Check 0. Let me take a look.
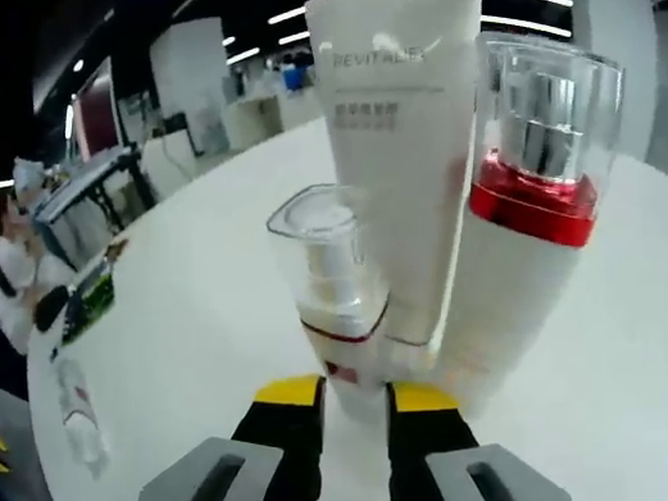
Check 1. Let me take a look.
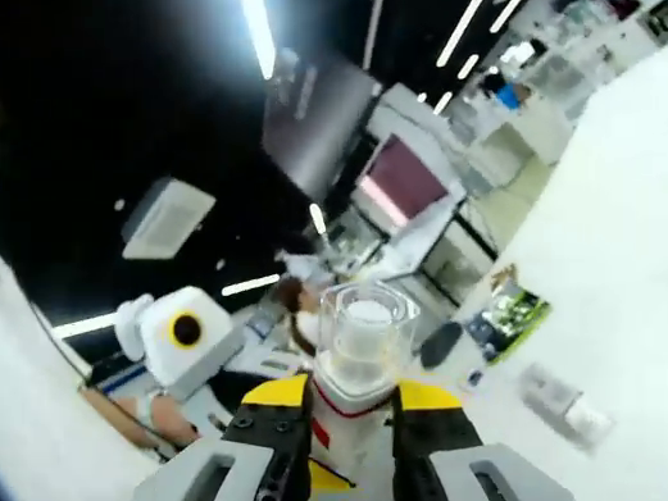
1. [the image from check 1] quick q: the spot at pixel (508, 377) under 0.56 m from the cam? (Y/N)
Y
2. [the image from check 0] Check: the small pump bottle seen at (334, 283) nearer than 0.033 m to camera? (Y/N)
N
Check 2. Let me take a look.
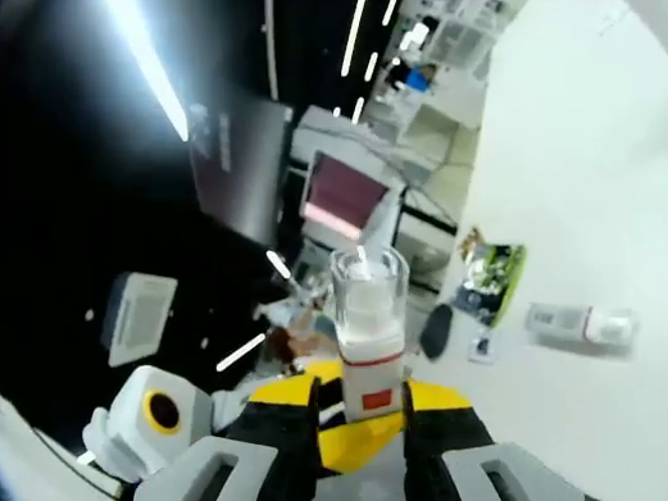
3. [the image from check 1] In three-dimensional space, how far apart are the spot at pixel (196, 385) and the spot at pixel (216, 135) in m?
2.789 m
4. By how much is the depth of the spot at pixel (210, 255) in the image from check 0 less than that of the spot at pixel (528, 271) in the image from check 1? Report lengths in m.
0.080 m
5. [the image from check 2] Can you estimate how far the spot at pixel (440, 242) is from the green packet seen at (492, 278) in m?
1.718 m
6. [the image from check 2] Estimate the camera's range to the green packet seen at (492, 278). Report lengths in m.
0.340 m
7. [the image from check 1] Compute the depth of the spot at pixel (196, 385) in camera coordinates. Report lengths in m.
0.157 m
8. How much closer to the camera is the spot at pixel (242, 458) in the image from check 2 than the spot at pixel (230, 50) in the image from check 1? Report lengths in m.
1.621 m
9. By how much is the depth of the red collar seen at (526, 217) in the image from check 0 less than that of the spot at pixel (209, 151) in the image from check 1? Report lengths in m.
2.448 m
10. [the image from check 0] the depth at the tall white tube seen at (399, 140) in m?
0.072 m
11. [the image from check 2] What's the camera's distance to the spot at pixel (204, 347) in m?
3.868 m
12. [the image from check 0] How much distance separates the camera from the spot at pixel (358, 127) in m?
0.078 m
